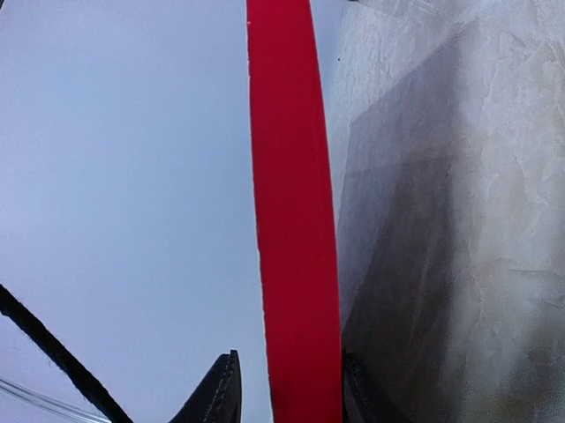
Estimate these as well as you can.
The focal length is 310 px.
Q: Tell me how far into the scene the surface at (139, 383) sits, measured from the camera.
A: about 0.617 metres
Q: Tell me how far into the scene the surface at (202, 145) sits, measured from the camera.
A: about 0.592 metres
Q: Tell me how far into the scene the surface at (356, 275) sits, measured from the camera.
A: about 0.329 metres
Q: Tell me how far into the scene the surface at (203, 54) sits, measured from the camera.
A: about 0.575 metres
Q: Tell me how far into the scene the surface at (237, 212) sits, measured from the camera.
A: about 0.611 metres
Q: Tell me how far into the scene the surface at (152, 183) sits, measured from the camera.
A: about 0.587 metres
